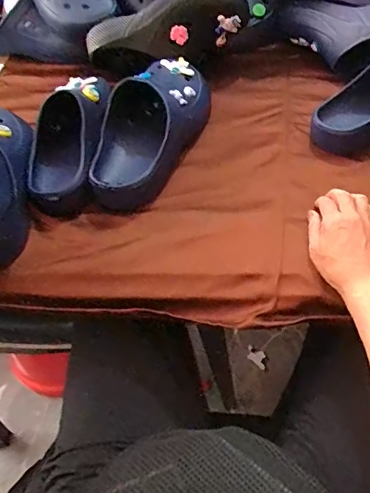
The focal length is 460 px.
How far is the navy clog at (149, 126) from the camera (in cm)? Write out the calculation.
Edges: (190, 64), (96, 203)
Physical size ≈ 23.3 cm
Size in pixels = √((190 - 96)² + (203 - 64)²) = 168 px
Distance = focal length · physical size / size in pixels = 460 · 23.3 / 168 = 63.8 cm
